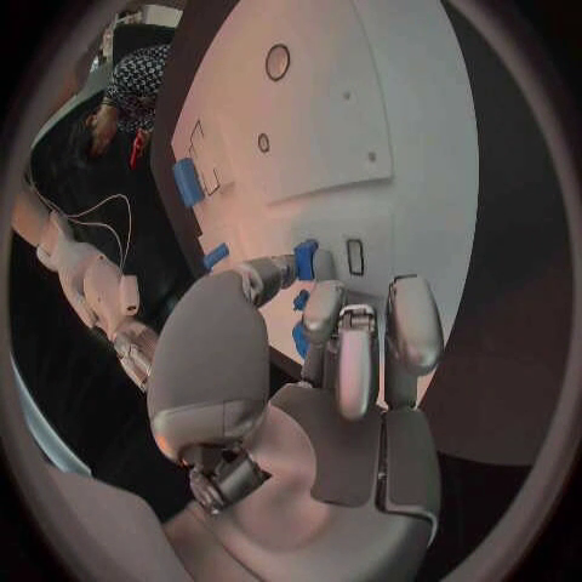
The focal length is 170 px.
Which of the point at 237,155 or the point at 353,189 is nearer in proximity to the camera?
the point at 353,189

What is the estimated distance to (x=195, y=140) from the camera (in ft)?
0.466

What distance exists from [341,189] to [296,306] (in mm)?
105

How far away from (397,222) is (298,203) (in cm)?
7.6

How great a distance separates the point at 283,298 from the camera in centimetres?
21.5

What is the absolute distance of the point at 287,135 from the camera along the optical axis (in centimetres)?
9.7

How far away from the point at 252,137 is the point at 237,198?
6.6 cm

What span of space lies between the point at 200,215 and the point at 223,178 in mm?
143

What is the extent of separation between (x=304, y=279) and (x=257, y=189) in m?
0.084

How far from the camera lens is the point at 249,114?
105mm

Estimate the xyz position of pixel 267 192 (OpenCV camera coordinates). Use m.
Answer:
(-0.024, -0.070, 0.135)

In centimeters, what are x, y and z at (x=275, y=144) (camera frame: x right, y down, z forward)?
(-1.4, -8.9, 10.7)

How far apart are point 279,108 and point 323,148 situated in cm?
4.3

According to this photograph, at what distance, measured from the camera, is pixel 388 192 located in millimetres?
83

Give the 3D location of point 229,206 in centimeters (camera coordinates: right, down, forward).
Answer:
(-8.1, -8.4, 18.7)

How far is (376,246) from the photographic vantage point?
101 mm

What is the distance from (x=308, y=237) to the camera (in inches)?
5.26

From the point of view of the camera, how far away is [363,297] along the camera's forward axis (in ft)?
0.422

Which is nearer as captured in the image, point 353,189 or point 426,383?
point 353,189

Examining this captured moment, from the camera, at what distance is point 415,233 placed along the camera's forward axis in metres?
0.083

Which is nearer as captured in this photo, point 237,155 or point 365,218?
point 365,218
